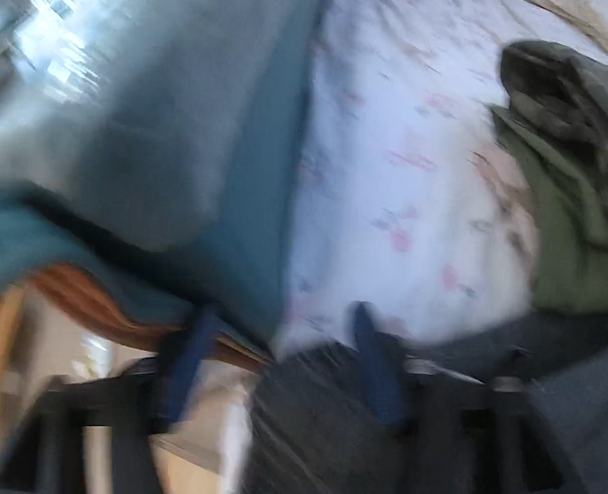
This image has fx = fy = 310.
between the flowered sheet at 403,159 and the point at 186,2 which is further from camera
The flowered sheet at 403,159

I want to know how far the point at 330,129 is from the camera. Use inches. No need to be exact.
11 in

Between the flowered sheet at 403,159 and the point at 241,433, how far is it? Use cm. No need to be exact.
25 cm

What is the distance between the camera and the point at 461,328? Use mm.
199 mm

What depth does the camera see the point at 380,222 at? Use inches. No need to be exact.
9 in

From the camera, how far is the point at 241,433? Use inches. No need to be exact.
7 in

